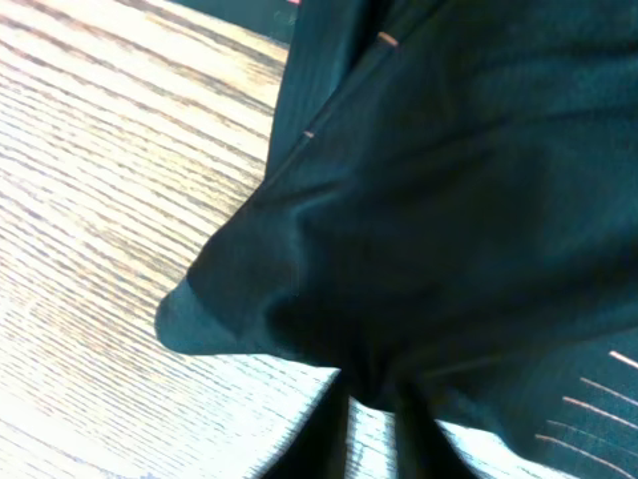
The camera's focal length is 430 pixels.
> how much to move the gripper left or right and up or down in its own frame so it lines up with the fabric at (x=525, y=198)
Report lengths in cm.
You'd move 3.2 cm right and 4.0 cm up.
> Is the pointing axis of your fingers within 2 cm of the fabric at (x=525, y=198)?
No
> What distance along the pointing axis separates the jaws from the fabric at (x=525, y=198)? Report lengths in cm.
Around 1.4 cm forward.
